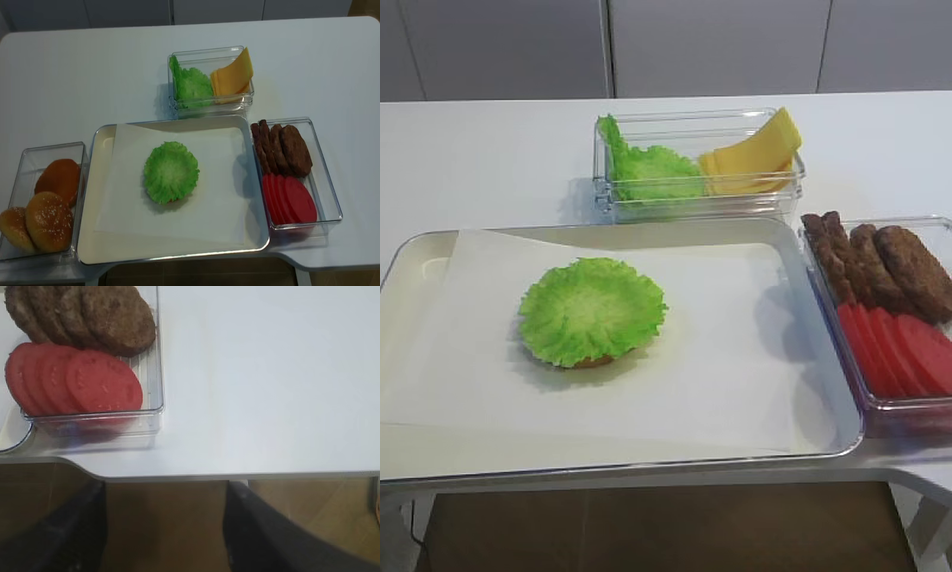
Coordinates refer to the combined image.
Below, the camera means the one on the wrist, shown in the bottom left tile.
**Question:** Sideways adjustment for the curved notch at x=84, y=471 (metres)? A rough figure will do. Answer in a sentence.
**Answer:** The lateral move that lines the hand up with the curved notch at x=84, y=471 is 0.08 metres left.

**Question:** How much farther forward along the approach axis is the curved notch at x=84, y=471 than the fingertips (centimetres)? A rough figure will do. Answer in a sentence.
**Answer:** Looking down the gripper's axis, the fingertips are behind the curved notch at x=84, y=471 by 20 centimetres.

